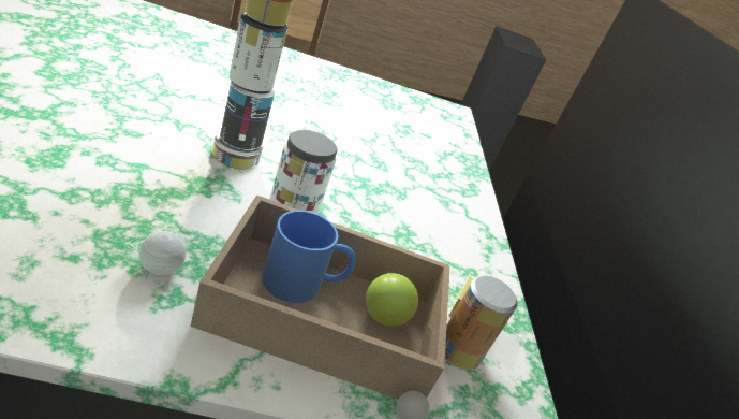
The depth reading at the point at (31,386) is 155.0 cm.
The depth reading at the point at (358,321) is 78.5 cm.
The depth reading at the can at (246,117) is 93.7 cm.
